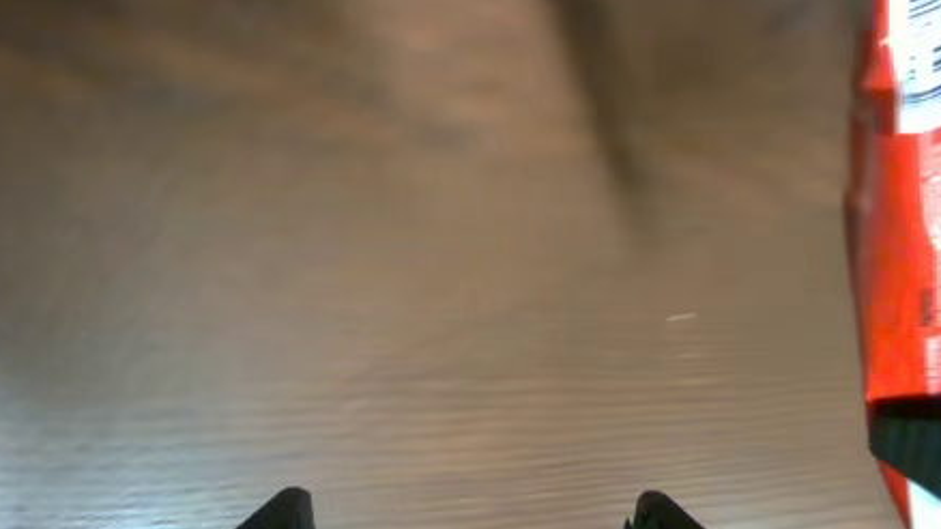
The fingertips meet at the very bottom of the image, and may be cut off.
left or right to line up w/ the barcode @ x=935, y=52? right
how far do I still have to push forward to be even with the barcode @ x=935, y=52 ~60 millimetres
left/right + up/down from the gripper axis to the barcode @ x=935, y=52 right 86 millimetres, up 54 millimetres
